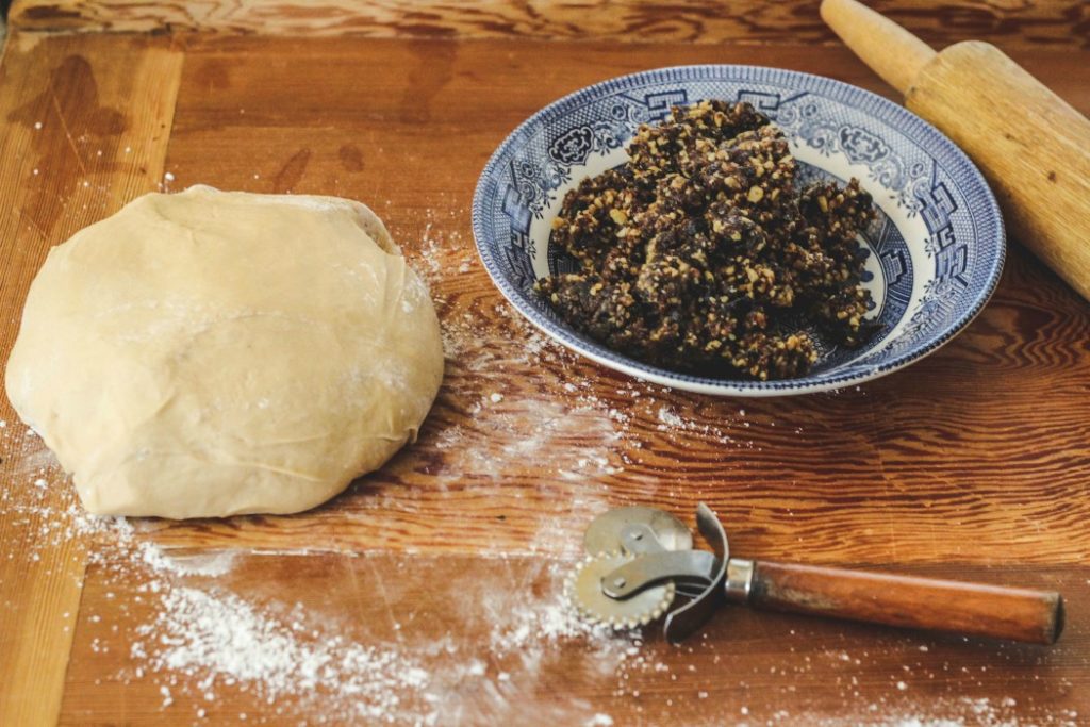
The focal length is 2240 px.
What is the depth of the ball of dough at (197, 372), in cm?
89.1
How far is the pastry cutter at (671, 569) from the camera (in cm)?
85.9
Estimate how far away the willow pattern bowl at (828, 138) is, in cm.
98.8
